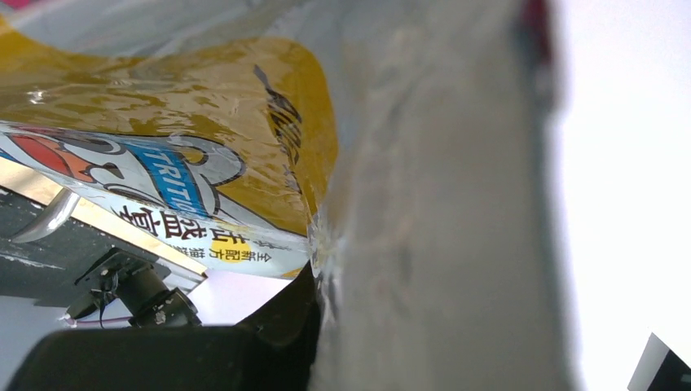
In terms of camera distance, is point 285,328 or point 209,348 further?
point 285,328

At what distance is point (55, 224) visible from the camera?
0.324 m

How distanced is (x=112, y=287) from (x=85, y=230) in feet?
0.503

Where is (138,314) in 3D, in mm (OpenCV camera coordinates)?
(-334, 183, 545)

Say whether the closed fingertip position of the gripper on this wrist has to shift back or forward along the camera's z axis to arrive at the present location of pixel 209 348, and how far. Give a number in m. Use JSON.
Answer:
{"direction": "back", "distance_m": 0.116}

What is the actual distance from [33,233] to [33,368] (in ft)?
1.279

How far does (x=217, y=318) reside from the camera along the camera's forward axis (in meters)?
0.846

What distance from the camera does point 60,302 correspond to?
48.9 cm

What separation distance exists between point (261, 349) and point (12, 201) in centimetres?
42.1

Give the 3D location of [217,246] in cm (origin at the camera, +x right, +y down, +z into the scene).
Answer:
(-8.5, 3.0, 22.1)

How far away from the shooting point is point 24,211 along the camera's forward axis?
34.4cm

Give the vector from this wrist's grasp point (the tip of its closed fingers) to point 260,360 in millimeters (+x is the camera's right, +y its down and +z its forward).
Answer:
(-3, -6, -108)

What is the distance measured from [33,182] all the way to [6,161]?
1.46 inches

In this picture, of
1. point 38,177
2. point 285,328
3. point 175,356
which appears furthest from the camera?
point 38,177

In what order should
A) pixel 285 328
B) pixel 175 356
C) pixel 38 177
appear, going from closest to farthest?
pixel 175 356
pixel 285 328
pixel 38 177

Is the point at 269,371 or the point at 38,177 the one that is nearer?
the point at 269,371

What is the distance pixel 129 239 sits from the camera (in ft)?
1.695

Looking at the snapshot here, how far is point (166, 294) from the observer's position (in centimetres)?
57.8

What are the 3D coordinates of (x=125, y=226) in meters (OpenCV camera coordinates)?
(-0.321, 0.039, 0.493)

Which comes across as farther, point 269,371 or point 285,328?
point 285,328

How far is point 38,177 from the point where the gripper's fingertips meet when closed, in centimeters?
34.7

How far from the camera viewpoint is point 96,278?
500 mm

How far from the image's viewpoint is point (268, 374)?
4.4 centimetres

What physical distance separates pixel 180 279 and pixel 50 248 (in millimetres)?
384

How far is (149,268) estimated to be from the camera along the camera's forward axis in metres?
0.587
